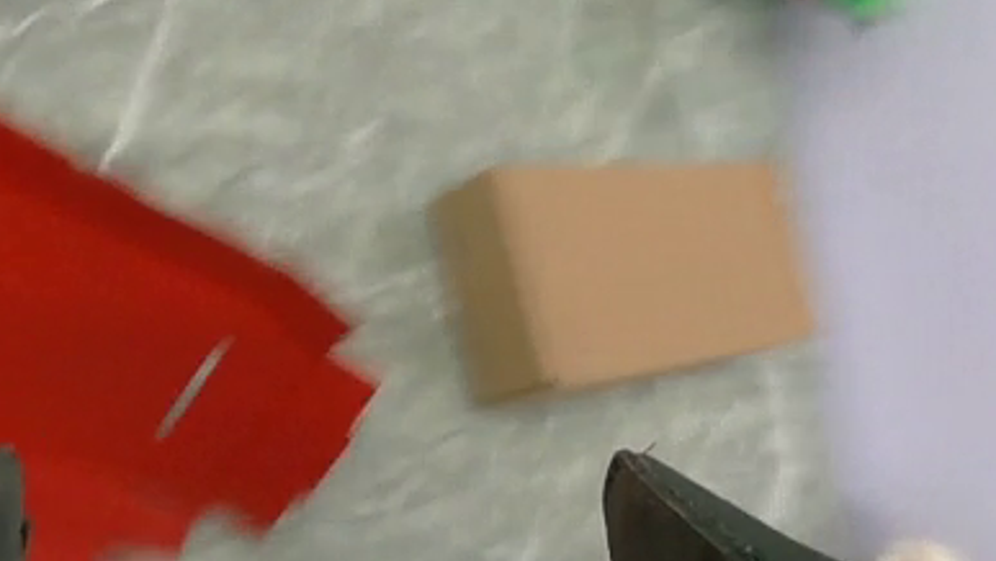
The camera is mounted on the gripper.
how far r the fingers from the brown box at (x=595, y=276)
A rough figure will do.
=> 30 cm
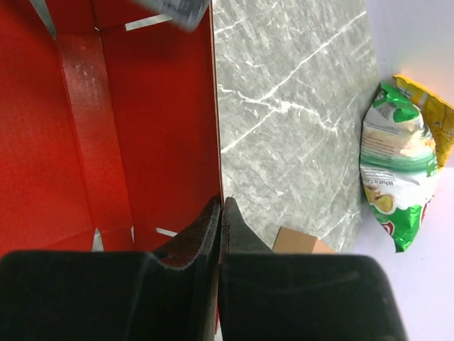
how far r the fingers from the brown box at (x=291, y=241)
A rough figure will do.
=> 21 cm
